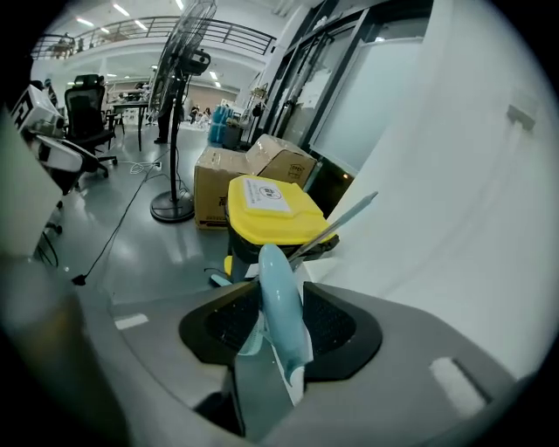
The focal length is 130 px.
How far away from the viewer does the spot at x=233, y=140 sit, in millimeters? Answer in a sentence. The z-distance from the camera to the spot at x=233, y=140 is 2650 millimeters.
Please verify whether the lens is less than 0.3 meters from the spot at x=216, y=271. no
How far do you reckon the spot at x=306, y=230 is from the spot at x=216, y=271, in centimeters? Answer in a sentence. The real-world distance between the spot at x=306, y=230 and the spot at x=216, y=271 is approximately 62.3 centimeters.
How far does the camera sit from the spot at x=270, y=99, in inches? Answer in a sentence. The spot at x=270, y=99 sits 83.9 inches from the camera.
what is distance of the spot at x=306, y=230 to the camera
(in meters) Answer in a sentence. The spot at x=306, y=230 is at a depth of 0.423 meters.
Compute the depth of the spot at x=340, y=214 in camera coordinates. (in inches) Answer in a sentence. Seen from the camera, the spot at x=340, y=214 lies at a depth of 18.7 inches.
